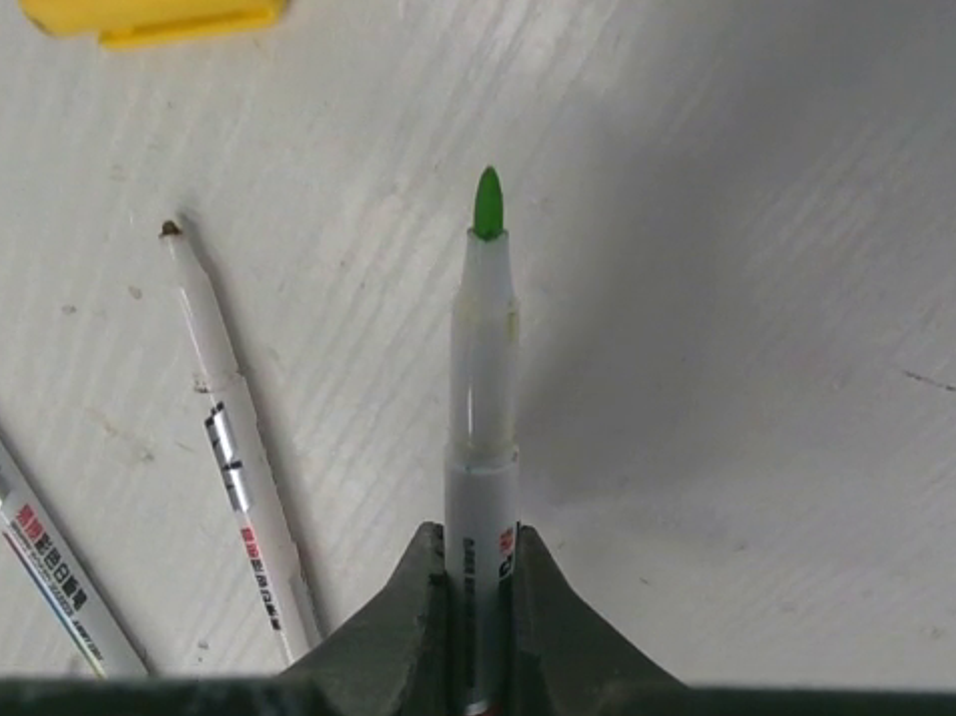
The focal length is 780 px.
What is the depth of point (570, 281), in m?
0.131
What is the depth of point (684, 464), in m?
0.145
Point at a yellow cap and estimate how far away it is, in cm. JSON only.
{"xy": [141, 1], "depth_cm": 11.2}
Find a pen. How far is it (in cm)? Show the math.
Position in the image: (480, 532)
Endpoints: (445, 518), (518, 518)
Size in the image = 518 - 445 = 73 px
True size ≈ 1.1 cm
Distance = focal length * true size / size in the image = 780 * 1.1 / 73 = 11.8 cm
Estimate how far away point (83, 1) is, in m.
0.114
